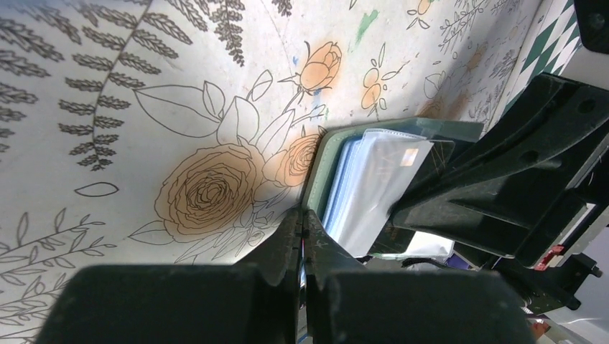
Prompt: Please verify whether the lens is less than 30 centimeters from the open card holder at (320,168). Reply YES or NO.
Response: YES

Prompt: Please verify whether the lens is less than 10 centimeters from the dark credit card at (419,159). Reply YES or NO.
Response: NO

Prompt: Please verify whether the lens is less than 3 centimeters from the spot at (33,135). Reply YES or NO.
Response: NO

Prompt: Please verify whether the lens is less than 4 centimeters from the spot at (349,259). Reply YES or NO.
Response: NO

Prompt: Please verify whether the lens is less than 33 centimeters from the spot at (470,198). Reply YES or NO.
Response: YES

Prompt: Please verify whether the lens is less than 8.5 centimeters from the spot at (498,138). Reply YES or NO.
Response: NO

